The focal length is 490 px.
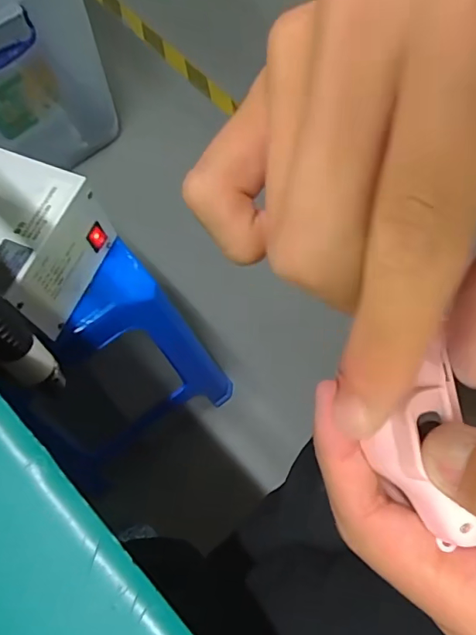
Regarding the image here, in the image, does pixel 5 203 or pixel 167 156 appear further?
pixel 167 156

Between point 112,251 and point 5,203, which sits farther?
point 112,251

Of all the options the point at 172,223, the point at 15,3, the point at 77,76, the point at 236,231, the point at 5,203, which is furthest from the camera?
the point at 172,223

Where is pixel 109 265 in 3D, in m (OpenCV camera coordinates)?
(-0.155, -0.058, 0.649)

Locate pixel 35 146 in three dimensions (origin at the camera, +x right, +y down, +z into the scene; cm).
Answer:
(-42.8, -35.7, 120.0)

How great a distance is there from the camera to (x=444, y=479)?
113 millimetres

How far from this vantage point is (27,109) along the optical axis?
1124 mm

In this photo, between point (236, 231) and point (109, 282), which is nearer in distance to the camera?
point (236, 231)

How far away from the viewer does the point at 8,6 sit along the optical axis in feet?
3.099

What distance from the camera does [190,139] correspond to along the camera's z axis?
145.7 cm

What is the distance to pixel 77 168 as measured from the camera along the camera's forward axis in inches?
50.73

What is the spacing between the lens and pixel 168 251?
1302 millimetres

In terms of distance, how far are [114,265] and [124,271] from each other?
14 mm

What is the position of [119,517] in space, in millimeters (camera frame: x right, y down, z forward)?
(-182, 316, 753)

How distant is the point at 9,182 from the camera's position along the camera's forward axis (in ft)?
1.884

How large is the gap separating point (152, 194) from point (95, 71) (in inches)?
11.17

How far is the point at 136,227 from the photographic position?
127.9 centimetres

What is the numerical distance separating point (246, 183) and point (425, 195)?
0.194ft

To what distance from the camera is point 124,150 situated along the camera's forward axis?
1344 mm

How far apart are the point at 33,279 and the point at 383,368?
502mm

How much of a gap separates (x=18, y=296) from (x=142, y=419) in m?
0.499

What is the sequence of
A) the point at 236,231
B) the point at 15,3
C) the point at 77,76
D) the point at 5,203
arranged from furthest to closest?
the point at 77,76, the point at 15,3, the point at 5,203, the point at 236,231
